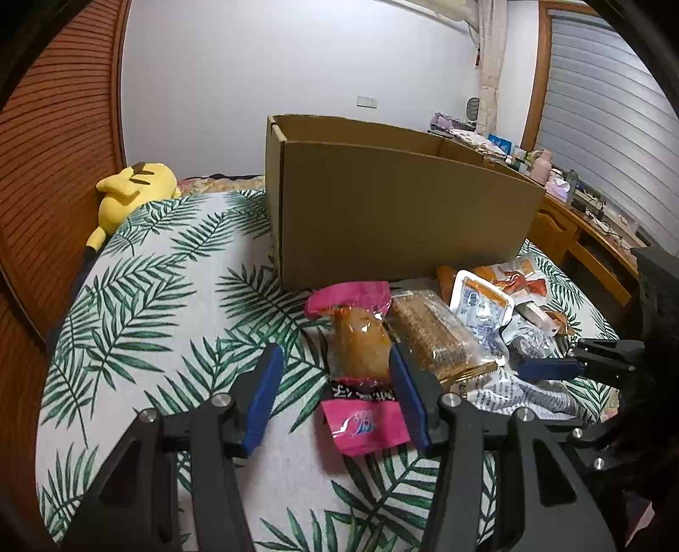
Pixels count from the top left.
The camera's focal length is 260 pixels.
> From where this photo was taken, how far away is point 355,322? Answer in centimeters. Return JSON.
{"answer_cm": 15.7}
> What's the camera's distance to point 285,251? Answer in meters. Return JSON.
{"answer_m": 0.193}
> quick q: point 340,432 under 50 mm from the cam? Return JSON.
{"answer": false}
